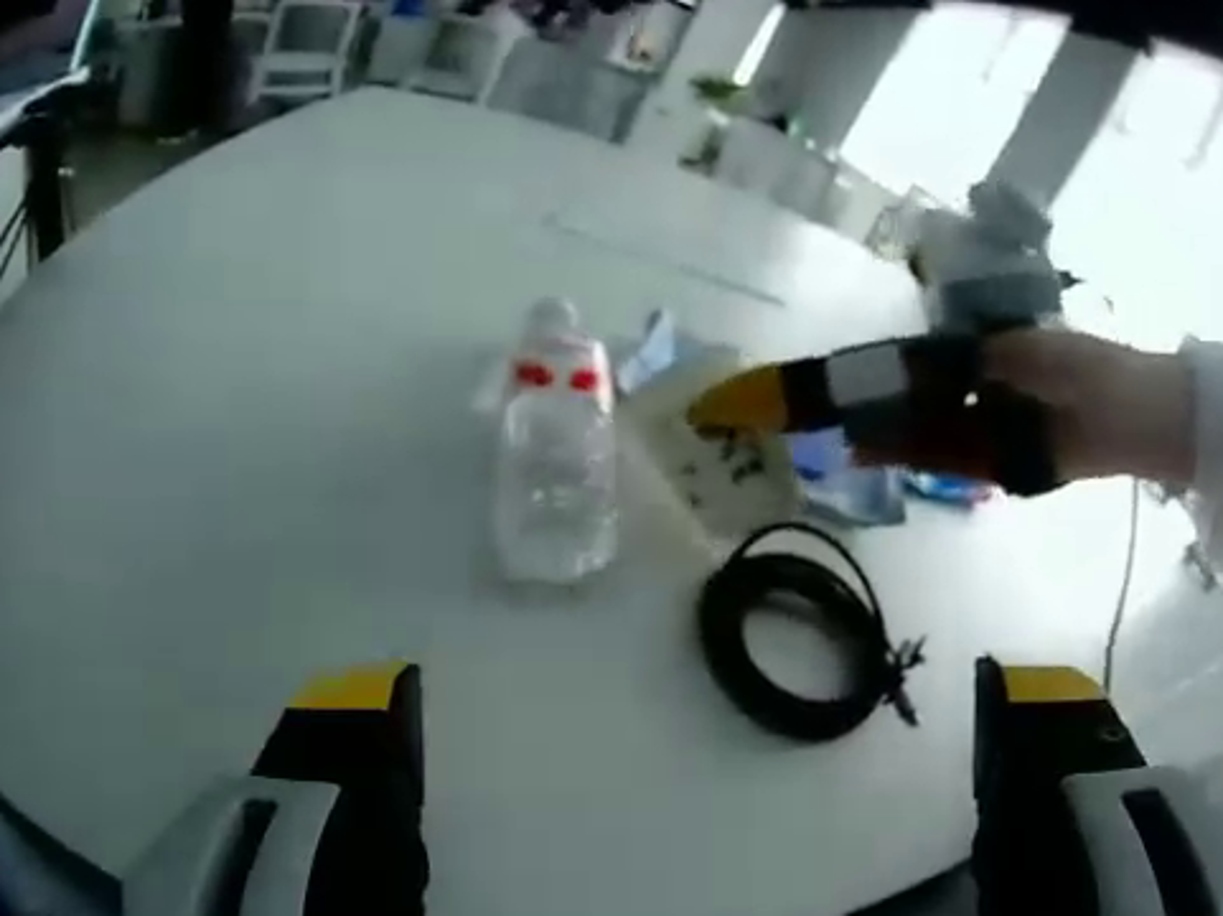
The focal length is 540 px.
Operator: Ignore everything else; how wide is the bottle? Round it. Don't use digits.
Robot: Five centimetres
